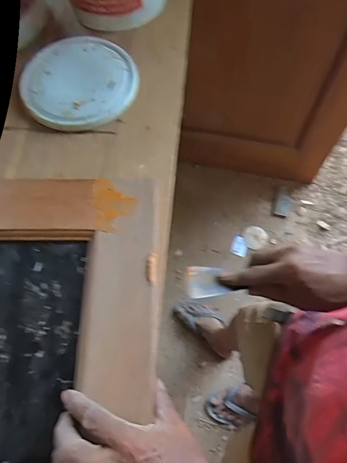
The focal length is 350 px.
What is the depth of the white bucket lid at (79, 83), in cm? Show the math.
Edge pixels: (18, 83), (139, 83)
Actual span ≈ 18.4 cm
Span in the image = 139 - 18 = 121 px
Depth = focal length · actual span / span in the image = 350 · 18.4 / 121 = 53.2 cm
